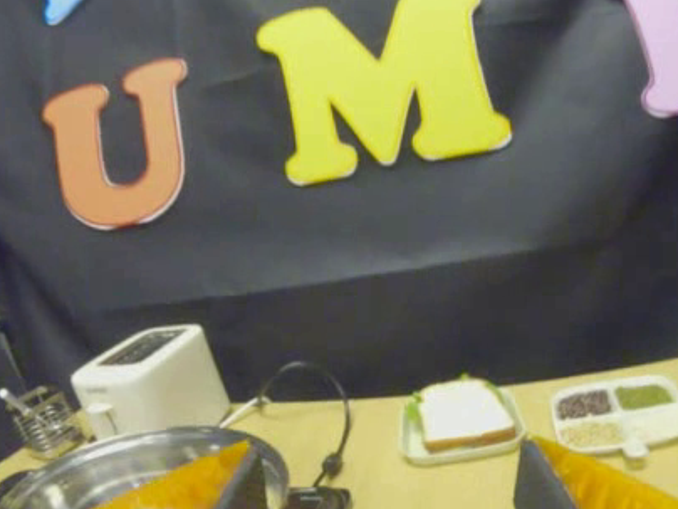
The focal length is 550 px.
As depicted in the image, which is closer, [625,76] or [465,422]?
[465,422]

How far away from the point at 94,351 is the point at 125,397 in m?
0.424

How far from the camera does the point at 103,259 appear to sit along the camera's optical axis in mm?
932

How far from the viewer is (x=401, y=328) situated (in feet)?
2.855

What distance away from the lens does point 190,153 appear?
2.915ft

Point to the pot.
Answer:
(130, 472)

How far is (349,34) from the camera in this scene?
0.823 meters

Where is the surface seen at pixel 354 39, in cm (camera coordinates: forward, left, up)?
(82.3, -2.1, 39.9)

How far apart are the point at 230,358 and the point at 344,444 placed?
1.155ft

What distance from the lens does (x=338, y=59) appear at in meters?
0.833

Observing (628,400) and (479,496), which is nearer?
(479,496)

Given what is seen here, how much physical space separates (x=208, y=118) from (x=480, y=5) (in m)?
0.500

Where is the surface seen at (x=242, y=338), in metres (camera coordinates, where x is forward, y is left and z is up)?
(0.928, 0.170, -0.167)

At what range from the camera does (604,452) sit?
0.490 metres

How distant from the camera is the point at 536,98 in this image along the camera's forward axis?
777 mm

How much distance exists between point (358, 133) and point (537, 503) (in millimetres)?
781

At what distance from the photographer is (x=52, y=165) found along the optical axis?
0.915 m
